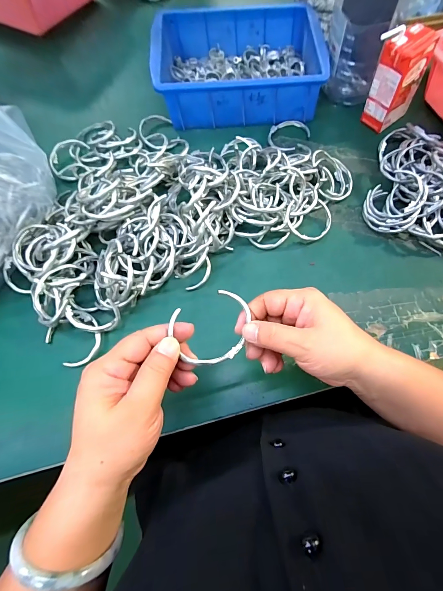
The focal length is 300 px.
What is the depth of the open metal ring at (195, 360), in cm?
23.9
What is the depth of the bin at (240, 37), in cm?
46.1
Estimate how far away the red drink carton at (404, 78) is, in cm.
42.2
